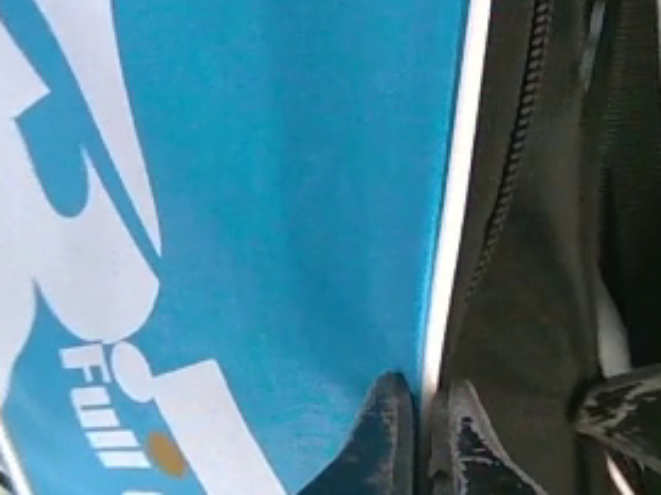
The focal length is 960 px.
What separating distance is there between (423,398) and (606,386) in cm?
15.9

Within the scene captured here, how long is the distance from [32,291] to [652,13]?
0.208 m

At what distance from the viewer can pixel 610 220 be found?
30.8cm

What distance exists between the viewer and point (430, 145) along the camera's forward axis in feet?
0.460

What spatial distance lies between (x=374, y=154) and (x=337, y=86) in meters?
0.013

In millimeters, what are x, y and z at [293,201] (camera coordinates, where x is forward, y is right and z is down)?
(167, -6, -8)

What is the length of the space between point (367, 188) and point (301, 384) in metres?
0.044

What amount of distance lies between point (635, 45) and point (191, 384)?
0.619 feet

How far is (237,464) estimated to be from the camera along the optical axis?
7.88 inches

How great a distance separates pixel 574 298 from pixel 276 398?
143 millimetres

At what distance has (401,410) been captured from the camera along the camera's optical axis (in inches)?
5.02

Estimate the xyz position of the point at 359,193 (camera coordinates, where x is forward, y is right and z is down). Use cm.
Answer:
(15.3, 0.5, -0.8)

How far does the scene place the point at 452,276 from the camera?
0.455ft

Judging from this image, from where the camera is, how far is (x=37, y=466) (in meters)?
0.256

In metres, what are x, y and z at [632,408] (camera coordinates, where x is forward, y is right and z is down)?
(0.265, 0.087, 0.046)

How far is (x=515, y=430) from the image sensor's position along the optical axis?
0.947 ft

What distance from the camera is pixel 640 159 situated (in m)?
0.307

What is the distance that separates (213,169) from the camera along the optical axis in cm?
18.3
